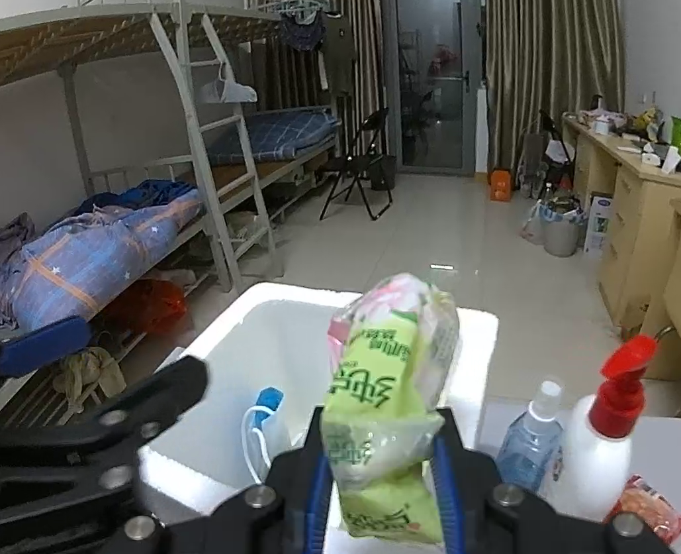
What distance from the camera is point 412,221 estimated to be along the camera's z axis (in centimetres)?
277.5

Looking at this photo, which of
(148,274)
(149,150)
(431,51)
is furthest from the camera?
(431,51)

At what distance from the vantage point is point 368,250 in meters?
2.420

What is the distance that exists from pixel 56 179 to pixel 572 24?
12.684ft

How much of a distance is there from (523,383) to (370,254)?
4.093 feet

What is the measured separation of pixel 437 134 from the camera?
353.6 centimetres

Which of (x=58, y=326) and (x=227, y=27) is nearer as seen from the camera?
(x=58, y=326)

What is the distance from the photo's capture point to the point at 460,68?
3.166 metres

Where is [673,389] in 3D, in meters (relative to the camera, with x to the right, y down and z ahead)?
(1.277, 0.409, 1.130)

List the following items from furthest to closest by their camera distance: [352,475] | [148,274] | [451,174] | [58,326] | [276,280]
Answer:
[451,174] > [276,280] > [148,274] > [58,326] > [352,475]

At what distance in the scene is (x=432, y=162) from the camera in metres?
3.679

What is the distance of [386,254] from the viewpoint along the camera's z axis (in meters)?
2.361

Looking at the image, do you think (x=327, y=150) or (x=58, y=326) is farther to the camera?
(x=327, y=150)

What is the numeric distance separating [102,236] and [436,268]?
1.630 metres

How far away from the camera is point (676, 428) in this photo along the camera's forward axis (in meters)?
0.289

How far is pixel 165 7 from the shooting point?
1.351 m

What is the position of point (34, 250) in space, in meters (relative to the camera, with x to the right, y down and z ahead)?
(-1.023, -0.114, 1.068)

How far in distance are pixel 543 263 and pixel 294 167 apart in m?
1.771

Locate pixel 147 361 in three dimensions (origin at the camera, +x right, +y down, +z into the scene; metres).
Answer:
(-0.876, 0.358, 1.659)

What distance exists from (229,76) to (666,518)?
2069 millimetres

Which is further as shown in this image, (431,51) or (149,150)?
(431,51)

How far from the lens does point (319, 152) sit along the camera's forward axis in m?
3.174

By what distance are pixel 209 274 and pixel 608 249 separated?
6.752 ft
